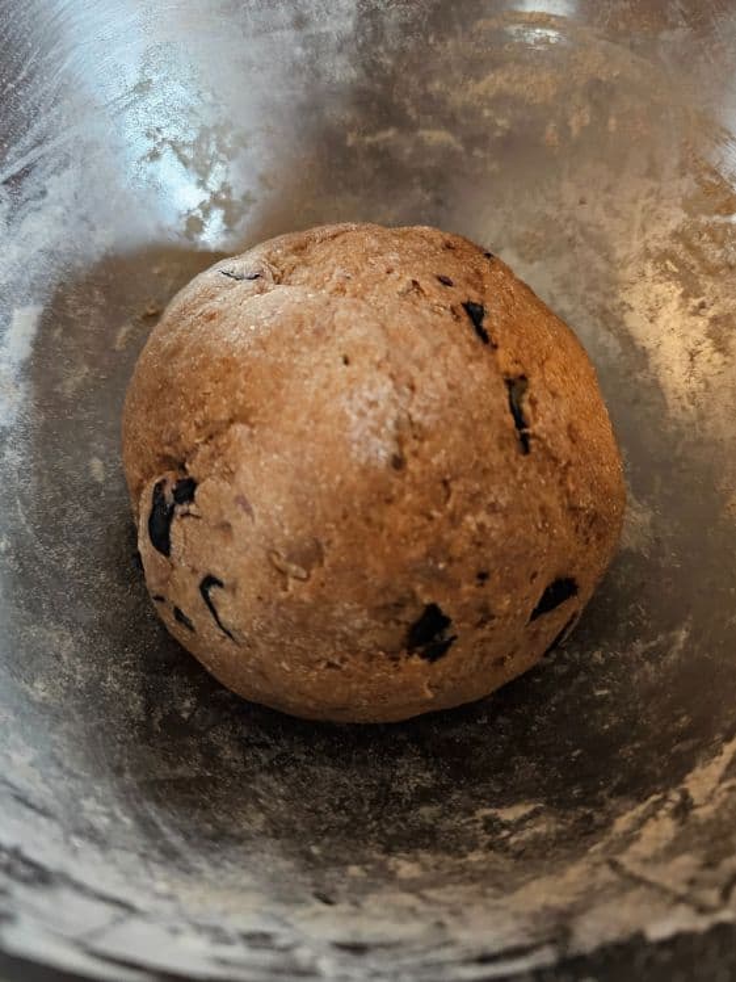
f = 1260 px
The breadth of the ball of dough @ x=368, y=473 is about 137 mm.
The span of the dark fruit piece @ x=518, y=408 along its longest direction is 20 mm.
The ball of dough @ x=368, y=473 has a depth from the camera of 321 mm.
